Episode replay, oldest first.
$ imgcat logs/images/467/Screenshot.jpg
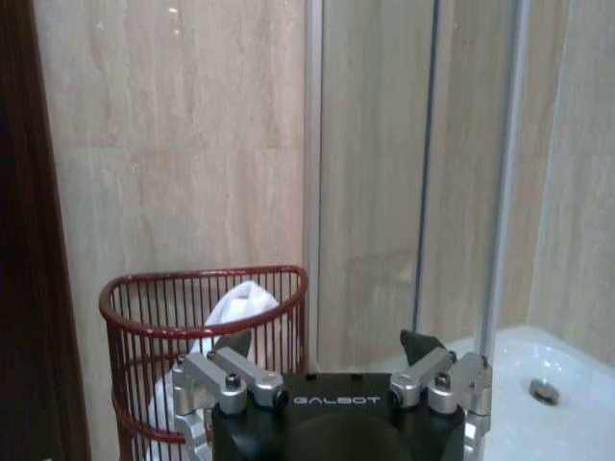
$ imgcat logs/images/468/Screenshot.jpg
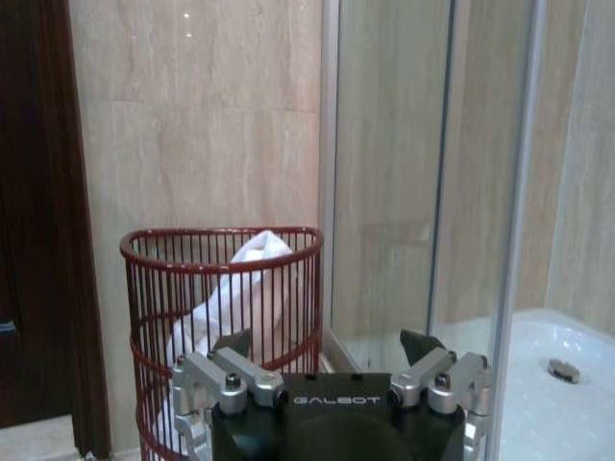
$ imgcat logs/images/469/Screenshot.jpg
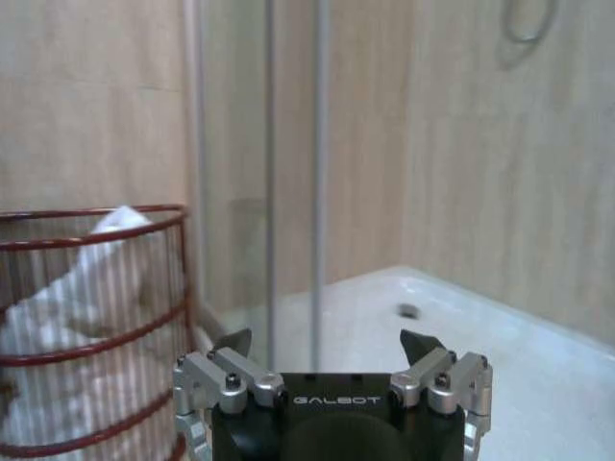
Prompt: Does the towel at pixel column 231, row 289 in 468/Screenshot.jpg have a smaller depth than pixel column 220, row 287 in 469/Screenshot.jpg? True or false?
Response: true

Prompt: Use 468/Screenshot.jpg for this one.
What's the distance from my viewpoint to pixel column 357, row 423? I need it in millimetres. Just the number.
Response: 118

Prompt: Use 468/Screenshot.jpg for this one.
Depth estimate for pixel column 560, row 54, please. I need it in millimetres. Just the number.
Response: 905

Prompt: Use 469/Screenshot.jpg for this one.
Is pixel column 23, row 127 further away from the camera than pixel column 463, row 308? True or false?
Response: false

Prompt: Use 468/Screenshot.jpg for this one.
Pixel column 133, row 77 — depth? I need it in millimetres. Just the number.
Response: 606

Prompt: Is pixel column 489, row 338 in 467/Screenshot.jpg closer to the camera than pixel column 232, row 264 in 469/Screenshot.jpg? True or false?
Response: true

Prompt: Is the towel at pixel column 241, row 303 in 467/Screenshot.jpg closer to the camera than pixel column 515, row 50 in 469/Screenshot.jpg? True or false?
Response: true

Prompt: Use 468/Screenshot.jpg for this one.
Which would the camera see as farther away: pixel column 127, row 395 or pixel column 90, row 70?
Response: pixel column 127, row 395

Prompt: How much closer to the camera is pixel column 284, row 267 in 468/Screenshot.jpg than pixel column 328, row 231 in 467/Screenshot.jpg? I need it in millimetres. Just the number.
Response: 191

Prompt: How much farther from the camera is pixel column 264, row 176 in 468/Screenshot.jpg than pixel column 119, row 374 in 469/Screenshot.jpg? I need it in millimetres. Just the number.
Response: 146

